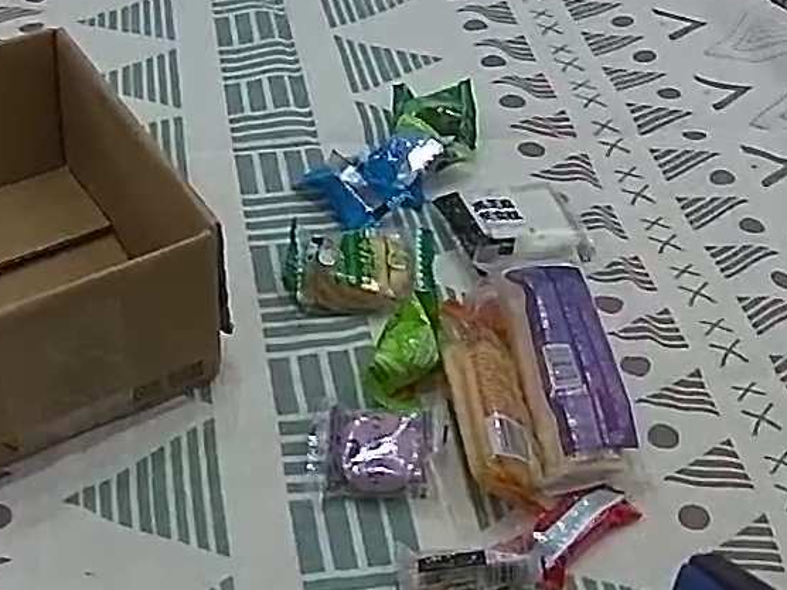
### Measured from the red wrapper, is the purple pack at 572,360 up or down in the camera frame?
up

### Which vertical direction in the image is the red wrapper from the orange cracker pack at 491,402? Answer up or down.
down

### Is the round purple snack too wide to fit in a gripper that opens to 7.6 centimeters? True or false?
False.

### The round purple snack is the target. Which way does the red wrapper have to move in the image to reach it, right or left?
left

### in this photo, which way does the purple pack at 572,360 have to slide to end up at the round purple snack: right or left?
left

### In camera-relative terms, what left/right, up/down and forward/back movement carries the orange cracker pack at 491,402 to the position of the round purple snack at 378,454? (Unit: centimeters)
left by 5.1, down by 2.2, back by 0.6

